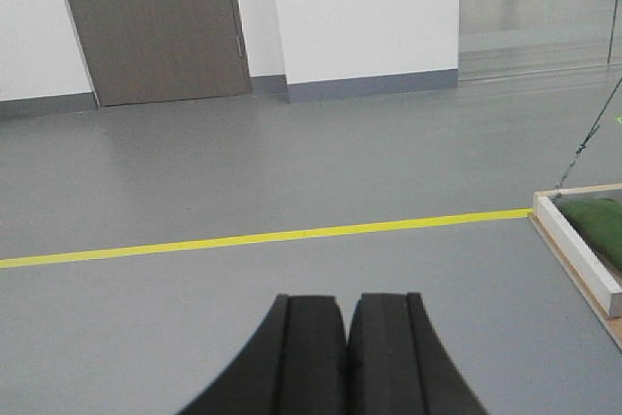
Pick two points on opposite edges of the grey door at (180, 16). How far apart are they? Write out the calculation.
Real span: about 89.8 cm
Edges: (75, 26), (237, 11)
Span in pixels = sqrt((237 - 75)^2 + (26 - 11)^2) = 163 px
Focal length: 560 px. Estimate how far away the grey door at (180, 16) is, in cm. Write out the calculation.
Distance from the camera = focal length * real span / span in pixels = 560 * 89.8 / 163 = 308.5 cm
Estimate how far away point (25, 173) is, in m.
2.538
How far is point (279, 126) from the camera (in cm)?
279.8
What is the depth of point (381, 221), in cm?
188.7
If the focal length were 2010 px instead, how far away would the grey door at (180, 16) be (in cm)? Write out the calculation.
Distance from the camera = focal length * real span / span in pixels = 2010 * 89.8 / 163 = 1107.3 cm
